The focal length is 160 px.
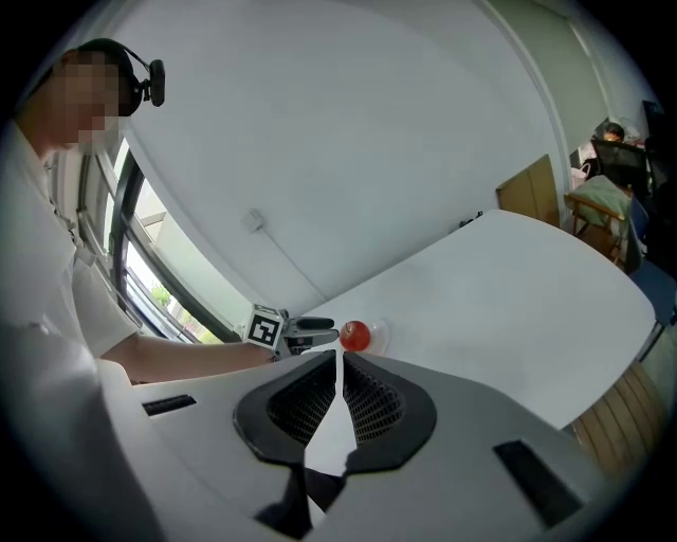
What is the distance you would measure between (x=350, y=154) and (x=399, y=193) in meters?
0.243

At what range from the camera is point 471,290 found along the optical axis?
1.026ft

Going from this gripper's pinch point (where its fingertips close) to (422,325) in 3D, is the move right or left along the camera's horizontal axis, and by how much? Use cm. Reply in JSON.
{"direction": "right", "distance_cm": 19.9}

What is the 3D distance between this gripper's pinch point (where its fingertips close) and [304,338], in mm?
217

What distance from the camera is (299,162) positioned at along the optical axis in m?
0.536

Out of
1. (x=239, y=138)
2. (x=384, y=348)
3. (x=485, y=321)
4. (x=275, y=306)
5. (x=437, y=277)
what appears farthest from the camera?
(x=275, y=306)

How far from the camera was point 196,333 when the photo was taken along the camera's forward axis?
156.3cm

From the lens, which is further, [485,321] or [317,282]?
[317,282]

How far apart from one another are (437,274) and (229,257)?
0.891m

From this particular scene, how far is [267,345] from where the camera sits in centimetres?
26.6

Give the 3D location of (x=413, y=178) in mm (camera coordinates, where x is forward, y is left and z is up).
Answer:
(557, -289, 371)

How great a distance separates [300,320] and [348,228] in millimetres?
432

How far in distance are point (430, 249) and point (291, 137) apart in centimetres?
66.6

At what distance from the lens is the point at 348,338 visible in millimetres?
372

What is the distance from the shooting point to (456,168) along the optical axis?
1.716ft

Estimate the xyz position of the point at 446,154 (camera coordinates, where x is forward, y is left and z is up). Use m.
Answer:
(0.500, -0.437, 0.483)

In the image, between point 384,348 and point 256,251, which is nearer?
point 384,348

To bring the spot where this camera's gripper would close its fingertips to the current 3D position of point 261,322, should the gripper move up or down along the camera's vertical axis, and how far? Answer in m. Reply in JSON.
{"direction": "down", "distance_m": 0.039}

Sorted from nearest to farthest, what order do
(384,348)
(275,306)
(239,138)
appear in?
(384,348) → (239,138) → (275,306)

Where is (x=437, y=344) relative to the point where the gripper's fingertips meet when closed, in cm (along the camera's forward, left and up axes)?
(17.9, -20.7, -9.9)

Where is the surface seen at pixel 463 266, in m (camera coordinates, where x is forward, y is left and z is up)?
(0.376, -0.338, 0.014)

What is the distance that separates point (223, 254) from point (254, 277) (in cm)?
19.8

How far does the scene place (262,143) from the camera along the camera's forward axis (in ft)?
1.618

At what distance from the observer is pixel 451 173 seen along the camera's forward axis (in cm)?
53.4

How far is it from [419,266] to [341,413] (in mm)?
477

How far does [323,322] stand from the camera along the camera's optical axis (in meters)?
0.387

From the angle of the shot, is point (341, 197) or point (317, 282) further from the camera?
point (317, 282)
